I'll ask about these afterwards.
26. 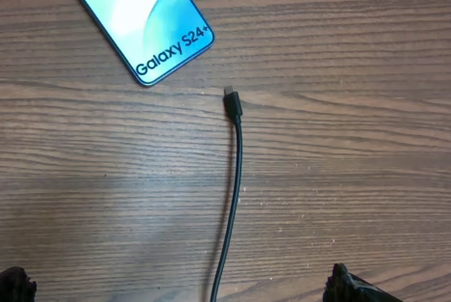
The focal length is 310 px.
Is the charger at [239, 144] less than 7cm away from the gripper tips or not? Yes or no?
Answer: no
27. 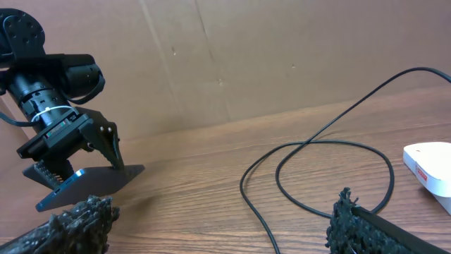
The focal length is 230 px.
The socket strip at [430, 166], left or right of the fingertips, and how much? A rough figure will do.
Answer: 24cm to the right
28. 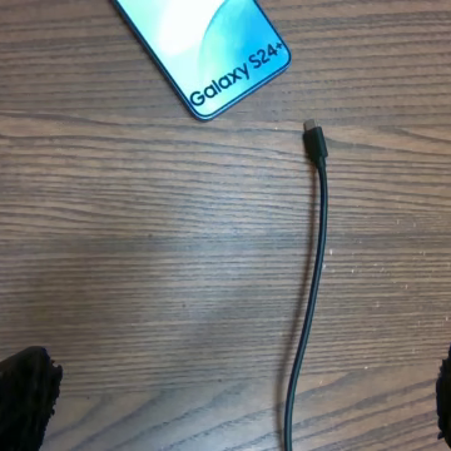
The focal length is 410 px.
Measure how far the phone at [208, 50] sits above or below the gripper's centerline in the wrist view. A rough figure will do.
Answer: 6cm up
